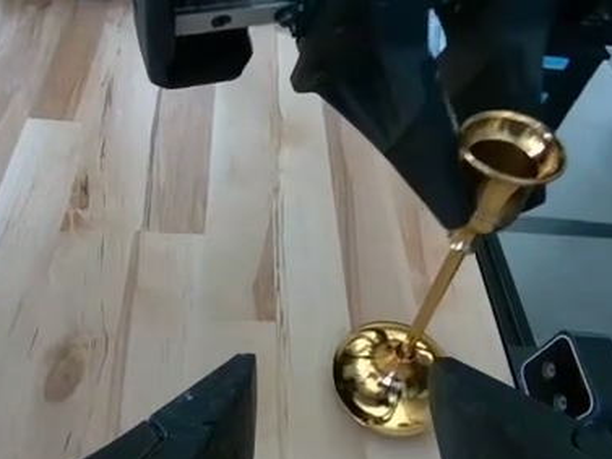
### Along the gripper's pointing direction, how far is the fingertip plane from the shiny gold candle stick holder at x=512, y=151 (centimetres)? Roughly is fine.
around 8 centimetres

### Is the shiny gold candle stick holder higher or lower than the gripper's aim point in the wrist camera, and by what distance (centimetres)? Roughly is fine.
up by 4 centimetres

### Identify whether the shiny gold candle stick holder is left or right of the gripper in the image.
right

